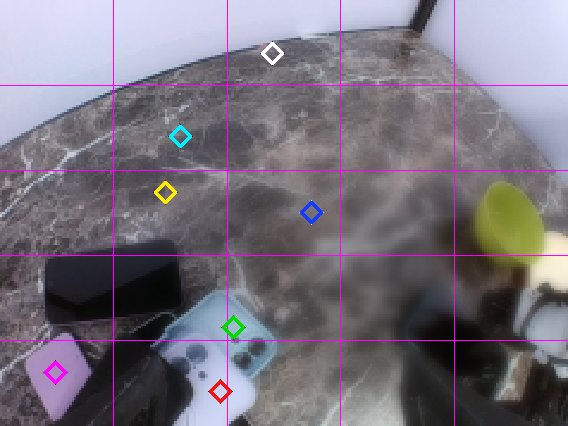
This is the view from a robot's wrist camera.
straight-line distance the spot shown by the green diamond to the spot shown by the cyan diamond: 9.0 inches
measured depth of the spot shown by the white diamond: 17.9 inches
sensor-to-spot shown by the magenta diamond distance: 8.0 inches
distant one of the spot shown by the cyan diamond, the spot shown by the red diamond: the spot shown by the cyan diamond
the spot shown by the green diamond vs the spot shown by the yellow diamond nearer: the spot shown by the green diamond
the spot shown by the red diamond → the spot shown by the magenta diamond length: 6.4 inches
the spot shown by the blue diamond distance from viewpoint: 12.6 inches
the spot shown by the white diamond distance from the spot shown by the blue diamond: 11.8 inches
